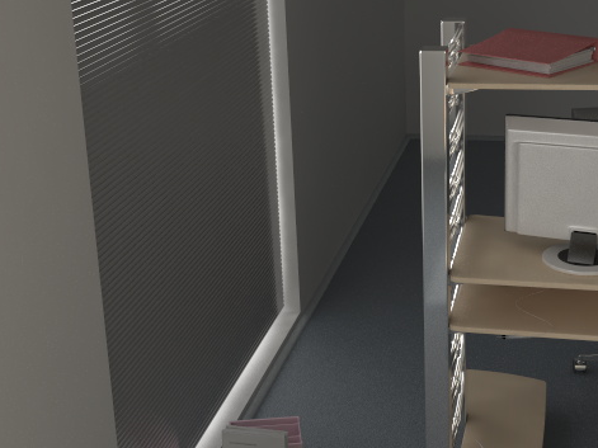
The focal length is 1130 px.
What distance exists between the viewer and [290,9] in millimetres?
4767

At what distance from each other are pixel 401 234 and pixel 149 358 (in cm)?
284

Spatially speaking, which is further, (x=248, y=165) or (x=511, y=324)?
(x=248, y=165)

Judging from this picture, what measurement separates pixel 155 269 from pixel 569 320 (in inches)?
50.5

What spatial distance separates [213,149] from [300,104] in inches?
39.3

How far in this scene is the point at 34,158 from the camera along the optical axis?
2617 mm

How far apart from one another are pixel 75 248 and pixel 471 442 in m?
1.70

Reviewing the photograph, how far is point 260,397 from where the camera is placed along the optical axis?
177 inches

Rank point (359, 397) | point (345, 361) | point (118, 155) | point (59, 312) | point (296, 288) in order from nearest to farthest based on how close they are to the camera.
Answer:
point (59, 312), point (118, 155), point (359, 397), point (345, 361), point (296, 288)

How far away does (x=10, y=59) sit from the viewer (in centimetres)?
248

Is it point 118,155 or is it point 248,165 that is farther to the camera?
point 248,165

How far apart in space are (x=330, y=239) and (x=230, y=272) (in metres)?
1.43

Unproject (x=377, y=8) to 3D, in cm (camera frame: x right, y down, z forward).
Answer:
(47, -130, 673)

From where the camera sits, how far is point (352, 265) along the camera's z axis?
19.0ft

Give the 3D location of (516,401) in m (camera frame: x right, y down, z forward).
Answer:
(0.79, 0.64, 4.14)

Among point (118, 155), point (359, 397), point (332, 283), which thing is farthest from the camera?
point (332, 283)

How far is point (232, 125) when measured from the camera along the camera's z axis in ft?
14.1

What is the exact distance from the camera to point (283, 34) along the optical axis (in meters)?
4.73

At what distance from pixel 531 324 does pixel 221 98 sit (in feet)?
4.80

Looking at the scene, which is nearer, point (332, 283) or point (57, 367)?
point (57, 367)

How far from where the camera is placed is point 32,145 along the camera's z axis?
260 centimetres

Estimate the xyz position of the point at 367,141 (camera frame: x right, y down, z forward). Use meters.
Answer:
(0.40, -0.48, 6.57)

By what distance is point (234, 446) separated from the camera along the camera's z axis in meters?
3.70
